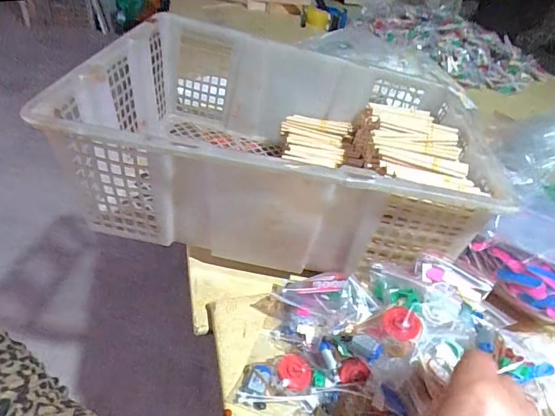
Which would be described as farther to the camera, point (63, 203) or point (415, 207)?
point (63, 203)

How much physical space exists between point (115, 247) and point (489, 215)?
121.1 centimetres

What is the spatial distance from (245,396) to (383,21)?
128.1 cm

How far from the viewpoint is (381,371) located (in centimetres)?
36.2

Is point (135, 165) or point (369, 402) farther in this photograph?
point (135, 165)

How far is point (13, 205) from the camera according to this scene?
4.888ft

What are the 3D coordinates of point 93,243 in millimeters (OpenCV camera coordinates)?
(-646, 123, 1382)

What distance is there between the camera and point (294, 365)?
0.385 meters

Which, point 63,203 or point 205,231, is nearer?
point 205,231

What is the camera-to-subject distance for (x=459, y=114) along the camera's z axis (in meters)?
0.538

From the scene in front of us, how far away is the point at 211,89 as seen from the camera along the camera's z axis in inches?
25.85

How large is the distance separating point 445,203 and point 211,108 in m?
0.456

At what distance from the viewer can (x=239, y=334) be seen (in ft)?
1.361

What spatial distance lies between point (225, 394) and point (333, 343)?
112 millimetres

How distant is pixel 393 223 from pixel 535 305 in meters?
0.191

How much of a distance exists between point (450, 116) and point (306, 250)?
294mm

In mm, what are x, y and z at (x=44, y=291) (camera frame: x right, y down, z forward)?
(-836, 301, 1414)

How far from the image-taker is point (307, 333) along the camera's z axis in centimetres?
40.6

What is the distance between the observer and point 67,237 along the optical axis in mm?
1438

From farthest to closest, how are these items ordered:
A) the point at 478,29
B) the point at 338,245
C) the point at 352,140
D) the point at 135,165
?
the point at 478,29
the point at 352,140
the point at 338,245
the point at 135,165

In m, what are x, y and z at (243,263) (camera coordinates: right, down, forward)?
(-0.042, 0.069, 0.489)

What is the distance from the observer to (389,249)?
435 mm

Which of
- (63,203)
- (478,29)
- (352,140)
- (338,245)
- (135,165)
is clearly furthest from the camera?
(63,203)
